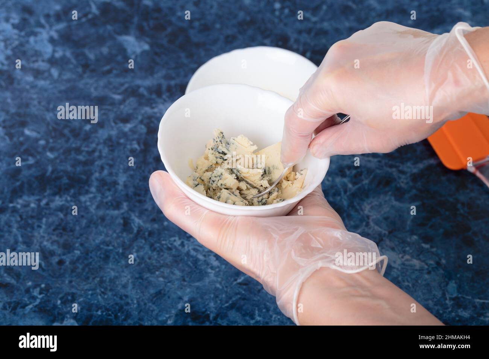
The distance from the camera to the point at (128,242) is 55.8cm.
From the viewpoint of this photo, the transparent plastic glove at (271,239) is 43.7cm away.
Seen from the camera, the crumbled blue cheese lies at a depth of 46.0cm.
Between the small white bowl at (233,123) and the second white bowl at (257,70), the one that comes first in depth is the small white bowl.
The point at (422,99) is at a depth of 39.8cm.
Of the metal fork and the point at (307,22), the one nearer the lens is the metal fork.
